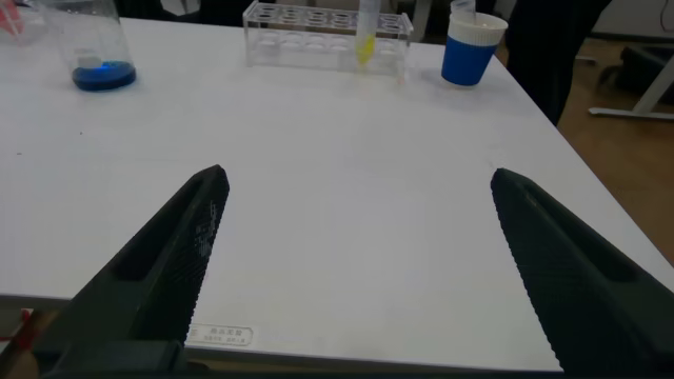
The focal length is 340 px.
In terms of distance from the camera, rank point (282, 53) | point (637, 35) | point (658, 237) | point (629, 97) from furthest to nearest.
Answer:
point (637, 35)
point (629, 97)
point (658, 237)
point (282, 53)

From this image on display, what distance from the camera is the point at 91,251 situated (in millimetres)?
261

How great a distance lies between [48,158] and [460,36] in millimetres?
503

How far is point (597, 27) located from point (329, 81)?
3916 mm

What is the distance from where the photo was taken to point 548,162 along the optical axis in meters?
0.39

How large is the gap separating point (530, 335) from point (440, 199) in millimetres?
137

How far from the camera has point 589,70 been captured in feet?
8.49

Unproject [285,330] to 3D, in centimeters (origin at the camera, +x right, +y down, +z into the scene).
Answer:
(-3.2, 9.1, 22.8)

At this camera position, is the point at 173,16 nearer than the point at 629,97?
Yes

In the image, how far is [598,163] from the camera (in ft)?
5.50

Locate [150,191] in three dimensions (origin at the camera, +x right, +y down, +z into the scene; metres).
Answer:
(-0.169, -0.002, 0.311)

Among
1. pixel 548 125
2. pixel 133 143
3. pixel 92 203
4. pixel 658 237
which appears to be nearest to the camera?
pixel 92 203

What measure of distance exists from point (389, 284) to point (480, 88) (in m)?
0.38

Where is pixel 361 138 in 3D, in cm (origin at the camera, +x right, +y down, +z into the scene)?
(3.2, -6.4, 39.8)

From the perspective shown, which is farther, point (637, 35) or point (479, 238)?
point (637, 35)

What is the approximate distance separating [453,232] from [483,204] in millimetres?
54

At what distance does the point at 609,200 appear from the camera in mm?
351

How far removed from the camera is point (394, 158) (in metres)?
0.38

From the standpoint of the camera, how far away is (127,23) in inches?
24.07

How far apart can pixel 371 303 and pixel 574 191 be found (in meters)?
0.26

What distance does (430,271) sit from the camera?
272mm

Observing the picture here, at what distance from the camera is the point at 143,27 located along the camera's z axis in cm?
60.0

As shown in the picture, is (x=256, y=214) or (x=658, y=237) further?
(x=658, y=237)
